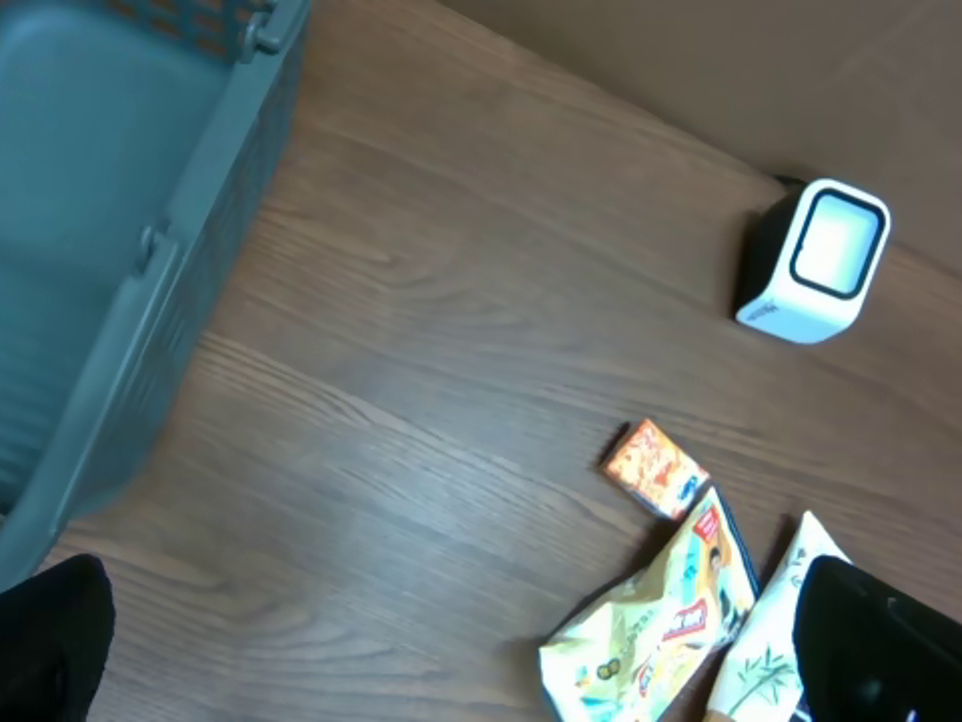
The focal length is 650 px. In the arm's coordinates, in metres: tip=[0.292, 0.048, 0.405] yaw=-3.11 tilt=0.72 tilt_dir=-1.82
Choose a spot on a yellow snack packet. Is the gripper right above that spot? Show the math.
Yellow snack packet: pixel (628, 650)
Going straight down, the gripper lands at: (308, 529)
Error right in the picture ≈ 0.232 m
Error up in the picture ≈ -0.084 m
Picture right, in the arm's axes = (cos(yaw), sin(yaw)) = (cos(-3.11), sin(-3.11)) = (-1.000, -0.032)
Picture up, in the arm's axes = (-sin(yaw), cos(yaw)) = (0.032, -1.000)
Move = error right × picture right + error up × picture up = 0.232 × (-1.000, -0.032) + (-0.084) × (0.032, -1.000) = (-0.235, 0.077) m
New position = tip + move = (0.292, 0.048) + (-0.235, 0.077) = (0.057, 0.125) m
Distance to move = √((-0.235)² + 0.077²) = 0.247 m
Lined up (within 0.02 m)? 0.247 ≥ 0.02, so no
